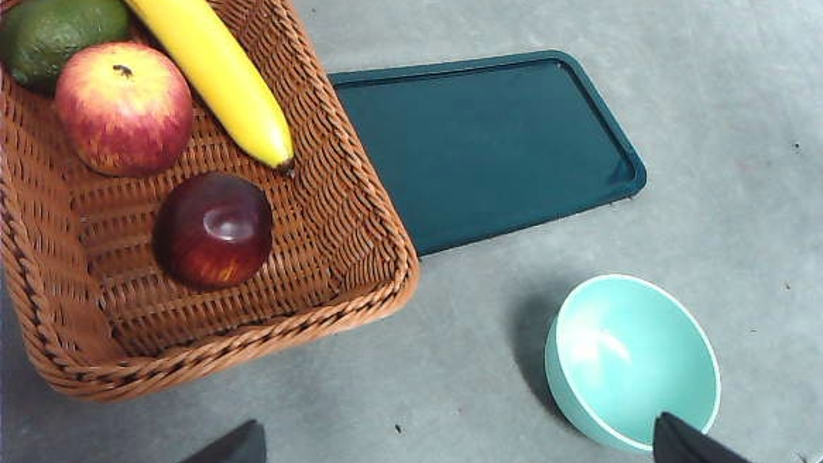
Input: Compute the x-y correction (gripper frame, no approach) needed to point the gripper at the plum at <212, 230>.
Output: Left by 13.1 centimeters, down by 2.2 centimeters.
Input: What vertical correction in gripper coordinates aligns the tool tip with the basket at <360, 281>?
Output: Down by 6.6 centimeters.
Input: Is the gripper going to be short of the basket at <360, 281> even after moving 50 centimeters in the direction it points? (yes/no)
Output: No.
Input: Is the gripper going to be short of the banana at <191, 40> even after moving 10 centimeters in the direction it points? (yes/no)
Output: Yes.
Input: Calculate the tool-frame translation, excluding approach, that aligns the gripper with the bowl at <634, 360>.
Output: Right by 12.4 centimeters, down by 14.8 centimeters.
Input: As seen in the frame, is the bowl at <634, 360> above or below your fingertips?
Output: Above.
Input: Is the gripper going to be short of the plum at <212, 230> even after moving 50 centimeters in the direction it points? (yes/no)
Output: No.
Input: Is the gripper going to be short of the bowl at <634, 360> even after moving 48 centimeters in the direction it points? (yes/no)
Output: No.
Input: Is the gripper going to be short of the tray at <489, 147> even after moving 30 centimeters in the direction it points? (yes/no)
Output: Yes.
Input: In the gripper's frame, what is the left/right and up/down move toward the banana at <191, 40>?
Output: Left by 16.6 centimeters, up by 7.1 centimeters.
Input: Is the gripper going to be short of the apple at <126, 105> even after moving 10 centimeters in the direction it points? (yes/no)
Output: Yes.
